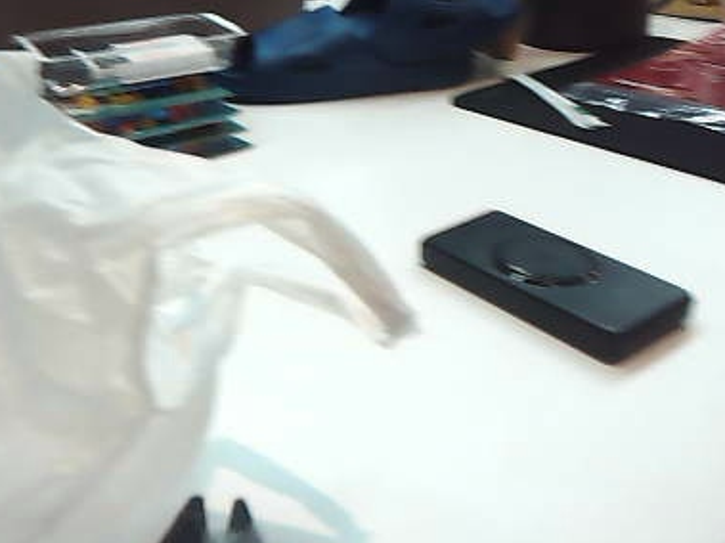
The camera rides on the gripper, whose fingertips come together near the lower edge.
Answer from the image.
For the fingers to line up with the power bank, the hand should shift 16cm to the right.
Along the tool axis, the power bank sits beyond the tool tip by 29cm.
